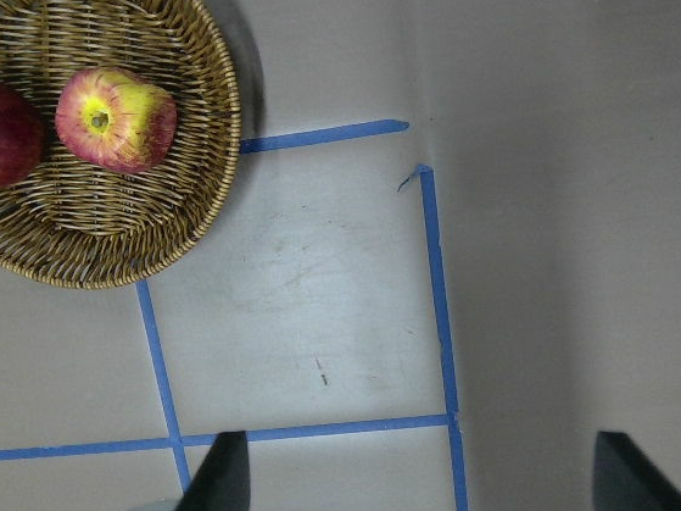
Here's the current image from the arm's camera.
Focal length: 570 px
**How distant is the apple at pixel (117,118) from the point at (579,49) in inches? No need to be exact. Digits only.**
12

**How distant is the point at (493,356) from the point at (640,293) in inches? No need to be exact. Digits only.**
5

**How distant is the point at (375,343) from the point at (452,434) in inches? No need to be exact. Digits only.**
4

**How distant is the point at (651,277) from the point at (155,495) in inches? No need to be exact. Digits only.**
18

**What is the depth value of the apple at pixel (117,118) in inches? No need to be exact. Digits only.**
14

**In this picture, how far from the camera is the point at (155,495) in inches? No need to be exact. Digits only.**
20

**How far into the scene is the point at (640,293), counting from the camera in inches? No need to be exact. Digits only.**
16

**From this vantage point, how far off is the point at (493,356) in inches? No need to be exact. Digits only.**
17

